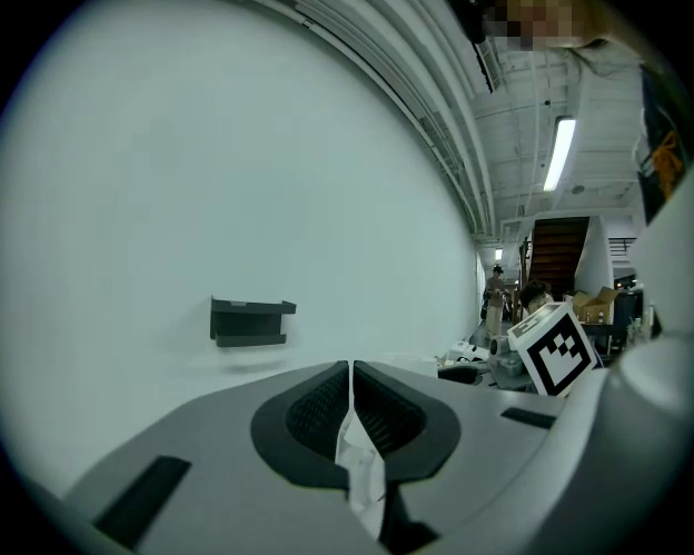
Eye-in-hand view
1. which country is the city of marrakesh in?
morocco
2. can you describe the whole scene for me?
a gripper is pinching something white and thin in front of a big pale wall with a small dark shelf-like holder on it. off to the right there's a cube with a black and white marker, a cluttered work area with cardboard boxes, and a couple of people in the background. pipes and a bright light run along the white ceiling, and there's a staircase further back.
3. What is the depth value of the holder seen at (x=249, y=321) in metres?
0.355
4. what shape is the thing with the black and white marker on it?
a cube
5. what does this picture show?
it's a fisheye view of a gripper holding something white near a pale wall, with a busy indoor workspace off to the right.
